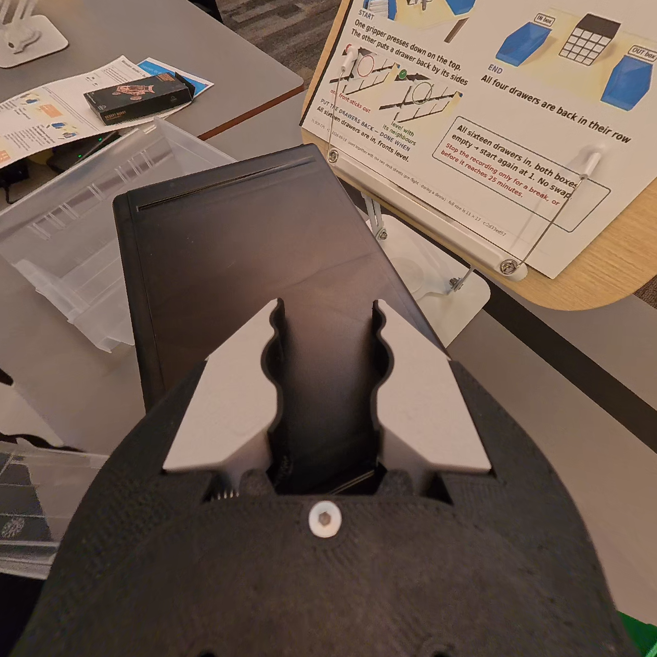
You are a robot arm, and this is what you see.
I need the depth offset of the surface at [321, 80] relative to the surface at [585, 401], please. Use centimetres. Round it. -7
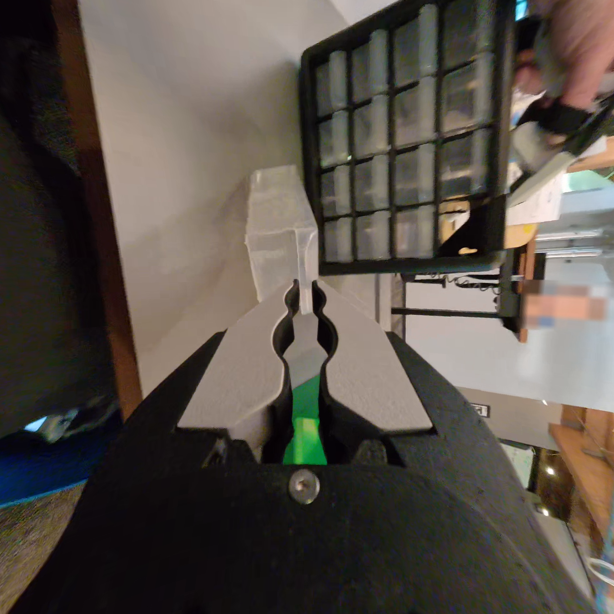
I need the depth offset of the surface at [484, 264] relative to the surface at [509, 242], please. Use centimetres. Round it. -28
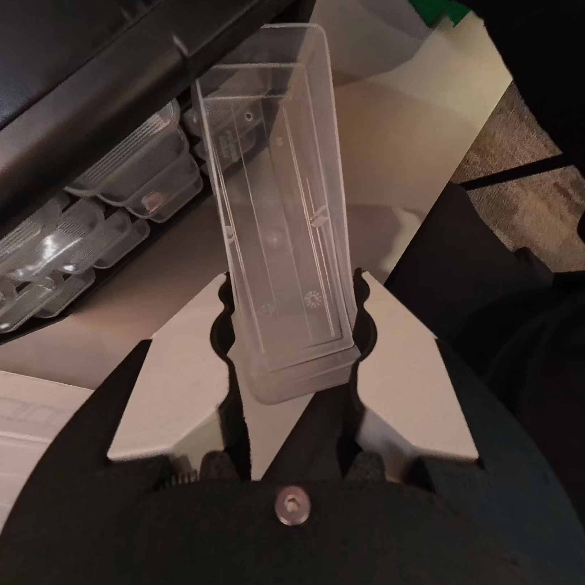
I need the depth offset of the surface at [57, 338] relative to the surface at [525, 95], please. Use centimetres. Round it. 12
